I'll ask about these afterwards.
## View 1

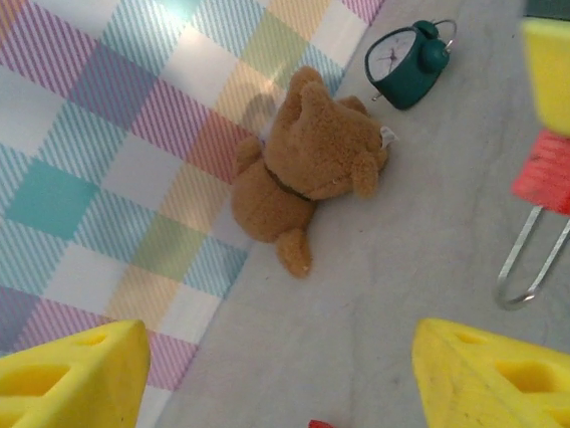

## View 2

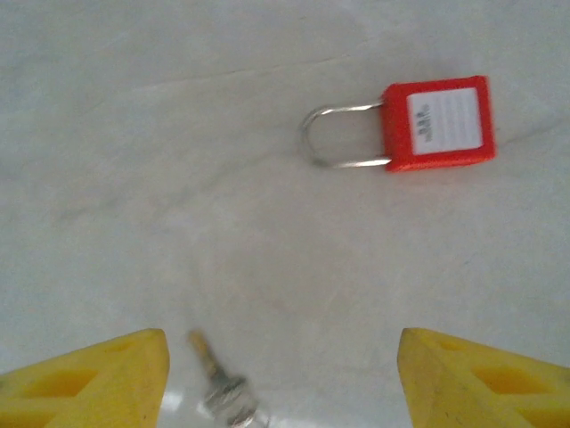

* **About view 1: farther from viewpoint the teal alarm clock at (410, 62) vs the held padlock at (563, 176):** the teal alarm clock
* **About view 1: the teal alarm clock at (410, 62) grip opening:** 92 millimetres
